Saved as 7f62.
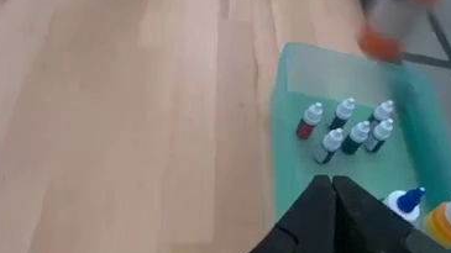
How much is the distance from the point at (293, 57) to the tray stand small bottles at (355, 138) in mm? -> around 115 millimetres
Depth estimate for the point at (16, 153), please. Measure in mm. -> around 373 millimetres
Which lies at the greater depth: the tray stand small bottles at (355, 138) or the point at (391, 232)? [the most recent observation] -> the tray stand small bottles at (355, 138)
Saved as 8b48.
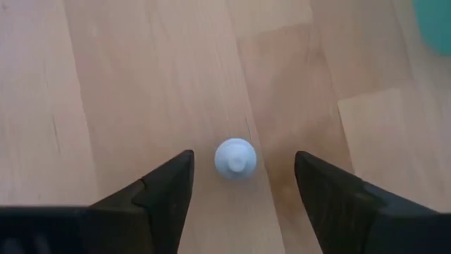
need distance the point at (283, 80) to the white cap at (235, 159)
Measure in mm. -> around 62 millimetres
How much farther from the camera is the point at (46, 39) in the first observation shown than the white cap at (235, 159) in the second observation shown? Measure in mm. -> 379 millimetres
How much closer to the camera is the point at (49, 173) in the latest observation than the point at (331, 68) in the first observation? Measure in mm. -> 340 millimetres
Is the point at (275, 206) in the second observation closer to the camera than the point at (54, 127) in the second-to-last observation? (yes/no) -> yes
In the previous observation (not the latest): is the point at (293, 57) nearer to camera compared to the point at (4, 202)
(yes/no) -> no
